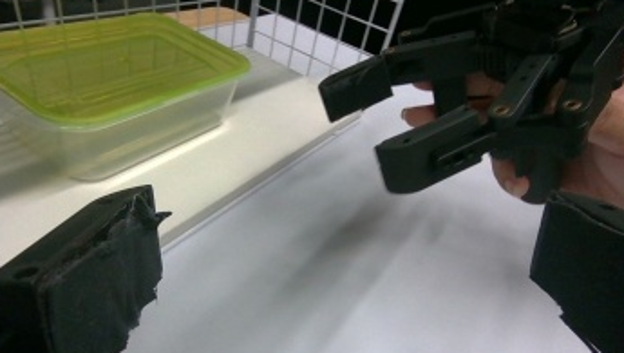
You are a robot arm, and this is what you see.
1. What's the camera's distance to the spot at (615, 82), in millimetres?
It's 167 millimetres away.
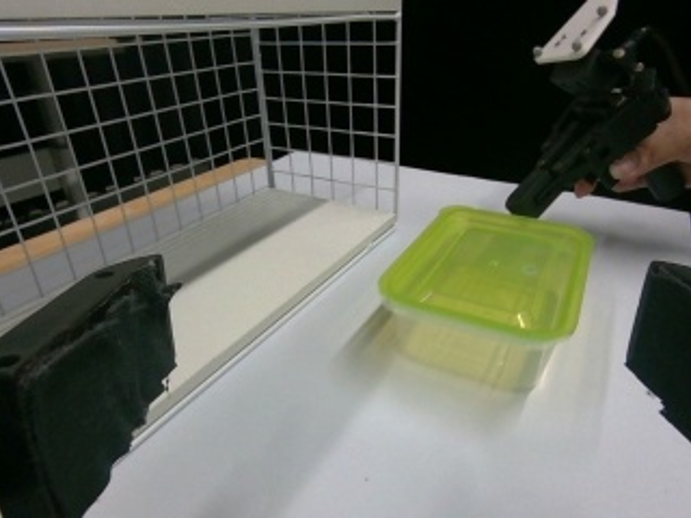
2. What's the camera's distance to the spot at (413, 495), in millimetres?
It's 210 millimetres away.
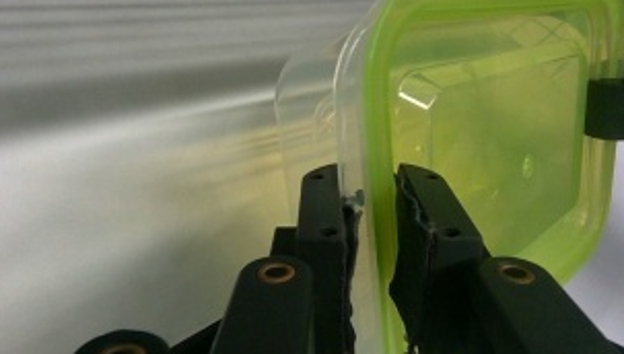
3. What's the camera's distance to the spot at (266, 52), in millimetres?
It's 206 millimetres away.
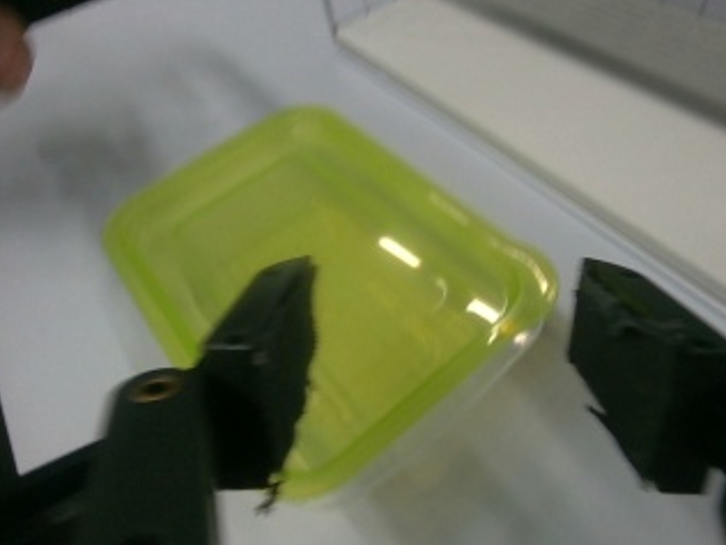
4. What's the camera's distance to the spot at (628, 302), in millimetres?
It's 77 millimetres away.
